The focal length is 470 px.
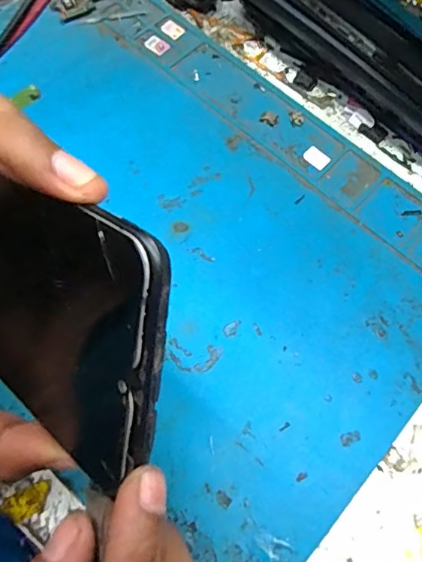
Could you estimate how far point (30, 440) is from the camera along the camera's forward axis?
14.2 centimetres

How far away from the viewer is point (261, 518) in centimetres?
17.7

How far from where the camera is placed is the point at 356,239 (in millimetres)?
216

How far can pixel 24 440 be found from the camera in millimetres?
143

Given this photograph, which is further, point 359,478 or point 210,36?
point 210,36

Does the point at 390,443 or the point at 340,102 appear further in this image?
the point at 340,102

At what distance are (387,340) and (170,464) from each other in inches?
4.05

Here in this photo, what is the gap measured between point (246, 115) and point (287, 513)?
188mm

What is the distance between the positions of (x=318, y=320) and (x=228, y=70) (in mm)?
147

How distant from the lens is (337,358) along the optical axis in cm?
19.7

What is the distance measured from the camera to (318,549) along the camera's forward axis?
0.567ft

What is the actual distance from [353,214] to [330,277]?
0.117 ft

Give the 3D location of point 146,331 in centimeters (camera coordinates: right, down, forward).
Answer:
(-1.4, 1.1, 10.8)

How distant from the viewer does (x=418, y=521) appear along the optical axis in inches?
6.81

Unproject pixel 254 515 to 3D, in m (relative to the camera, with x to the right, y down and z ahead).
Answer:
(0.017, 0.089, 0.178)

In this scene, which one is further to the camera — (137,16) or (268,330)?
(137,16)

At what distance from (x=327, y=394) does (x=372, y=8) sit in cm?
16.2

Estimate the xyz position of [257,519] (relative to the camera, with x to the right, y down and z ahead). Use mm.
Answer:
(18, 90, 177)

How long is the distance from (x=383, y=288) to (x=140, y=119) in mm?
149

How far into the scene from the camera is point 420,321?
0.200 meters

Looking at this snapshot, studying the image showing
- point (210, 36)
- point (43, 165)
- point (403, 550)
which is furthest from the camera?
point (210, 36)

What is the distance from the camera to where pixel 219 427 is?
0.623 feet

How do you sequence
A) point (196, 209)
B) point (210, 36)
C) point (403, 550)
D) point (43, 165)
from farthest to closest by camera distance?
point (210, 36) > point (196, 209) > point (403, 550) > point (43, 165)
